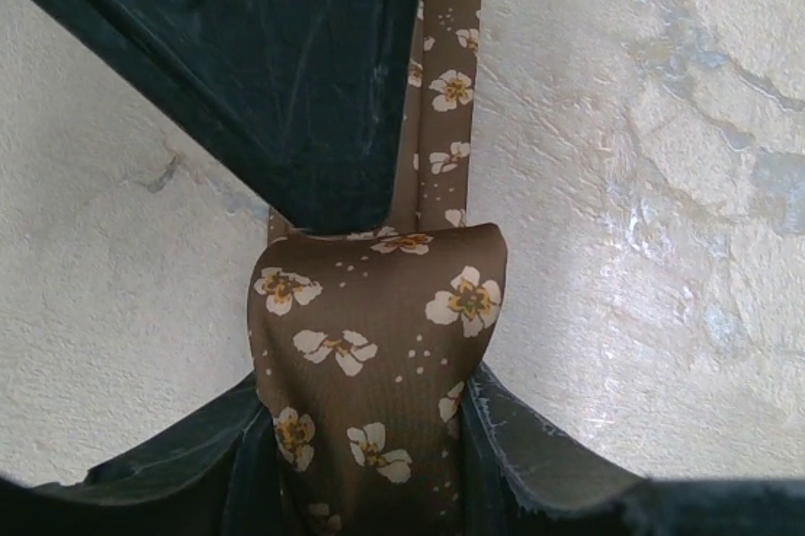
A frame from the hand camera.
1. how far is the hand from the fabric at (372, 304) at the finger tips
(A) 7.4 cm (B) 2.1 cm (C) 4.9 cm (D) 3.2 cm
C
